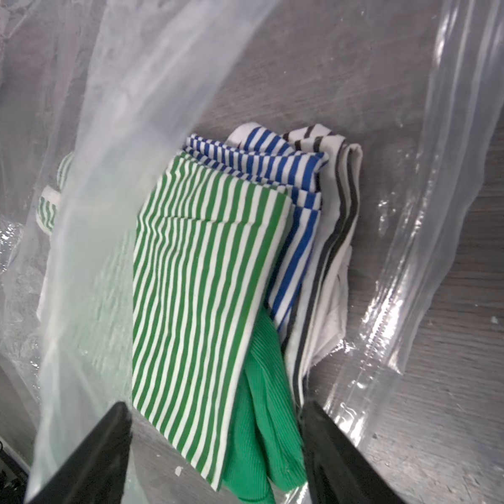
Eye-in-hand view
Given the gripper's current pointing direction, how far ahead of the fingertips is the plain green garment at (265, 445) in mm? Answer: 40 millimetres
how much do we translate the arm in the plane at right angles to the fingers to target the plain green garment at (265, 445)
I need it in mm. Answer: Right 22 millimetres, then down 82 millimetres
